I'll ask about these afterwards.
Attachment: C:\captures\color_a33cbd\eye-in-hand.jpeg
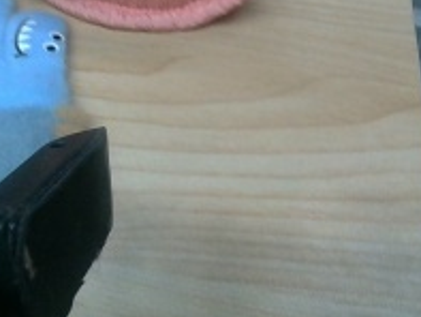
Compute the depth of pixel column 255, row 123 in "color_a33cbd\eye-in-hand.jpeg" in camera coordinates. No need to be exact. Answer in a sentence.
I'd say 16 cm.
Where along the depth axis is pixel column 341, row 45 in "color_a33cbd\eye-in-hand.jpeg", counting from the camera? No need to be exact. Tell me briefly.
18 cm or so.
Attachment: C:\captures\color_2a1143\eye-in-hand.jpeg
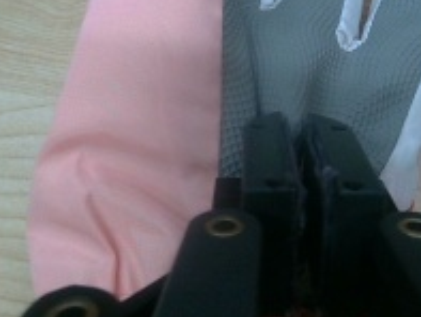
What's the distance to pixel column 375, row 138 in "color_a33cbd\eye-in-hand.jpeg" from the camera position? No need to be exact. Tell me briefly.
Maybe 15 cm.
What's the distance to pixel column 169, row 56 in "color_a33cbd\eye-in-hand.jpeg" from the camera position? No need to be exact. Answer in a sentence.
The camera is 18 cm from pixel column 169, row 56 in "color_a33cbd\eye-in-hand.jpeg".
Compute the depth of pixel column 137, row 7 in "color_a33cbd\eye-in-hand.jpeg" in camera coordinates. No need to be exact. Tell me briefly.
Close to 19 cm.
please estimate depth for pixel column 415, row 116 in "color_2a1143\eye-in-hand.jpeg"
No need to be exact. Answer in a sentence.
Pixel column 415, row 116 in "color_2a1143\eye-in-hand.jpeg" sits about 10 cm away.
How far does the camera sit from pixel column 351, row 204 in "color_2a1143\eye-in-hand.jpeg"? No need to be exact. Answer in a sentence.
It's about 7 cm away.
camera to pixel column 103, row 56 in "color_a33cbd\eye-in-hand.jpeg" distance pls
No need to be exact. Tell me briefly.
18 cm.
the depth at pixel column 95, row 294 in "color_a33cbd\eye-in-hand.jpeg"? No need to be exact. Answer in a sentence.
It's 12 cm away.
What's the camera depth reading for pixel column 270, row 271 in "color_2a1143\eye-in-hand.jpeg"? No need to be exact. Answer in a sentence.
Its depth is about 8 cm.
